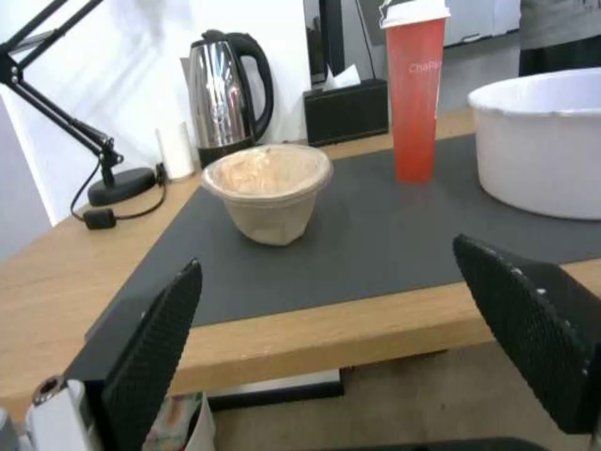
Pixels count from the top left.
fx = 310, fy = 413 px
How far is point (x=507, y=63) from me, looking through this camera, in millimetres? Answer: The camera is 2341 mm from point (x=507, y=63).
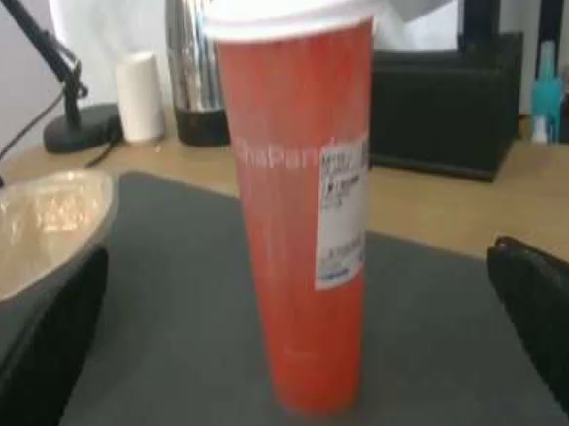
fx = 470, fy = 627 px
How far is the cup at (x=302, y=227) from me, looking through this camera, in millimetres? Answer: The camera is 237 mm from the cup at (x=302, y=227).
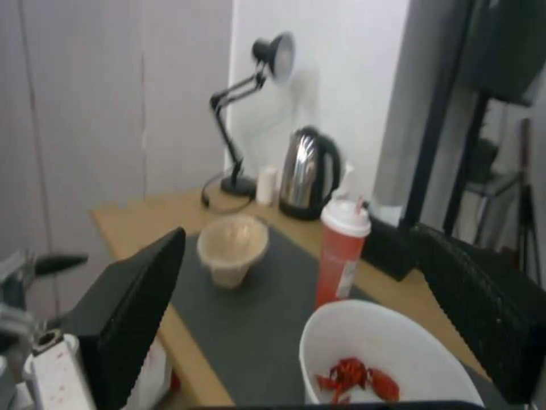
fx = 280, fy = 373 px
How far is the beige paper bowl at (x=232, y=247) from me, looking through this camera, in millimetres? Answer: The camera is 701 mm from the beige paper bowl at (x=232, y=247).
